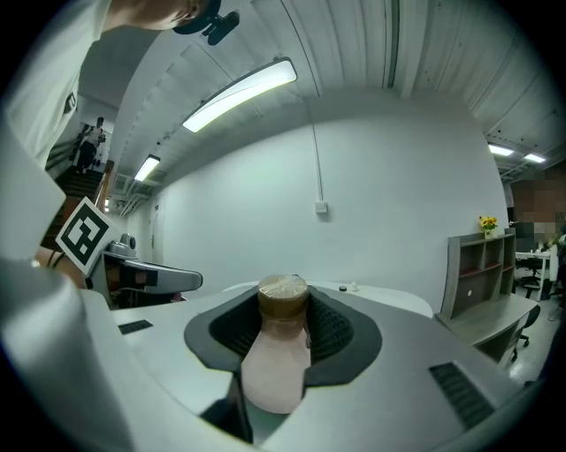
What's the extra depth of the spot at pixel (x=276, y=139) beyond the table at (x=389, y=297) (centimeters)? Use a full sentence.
The front-to-back separation from the table at (x=389, y=297) back to the spot at pixel (x=276, y=139) is 69.9 centimeters.
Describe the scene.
A wide fisheye view shows a gripper with dark jaws holding a bottle with a gold-brown cap and a pale pinkish body. Behind it are a white table and a plain white wall under a ceiling with bright strip lights. A shelf unit topped with yellow flowers stands to the right, and a black-and-white square marker is visible on the left.
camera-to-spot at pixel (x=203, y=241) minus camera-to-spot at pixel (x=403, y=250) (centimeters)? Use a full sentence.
The front-to-back separation from the spot at pixel (x=403, y=250) back to the spot at pixel (x=203, y=241) is 86.3 centimeters.
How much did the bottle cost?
Can't tell from the photo
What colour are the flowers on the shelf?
Yellow
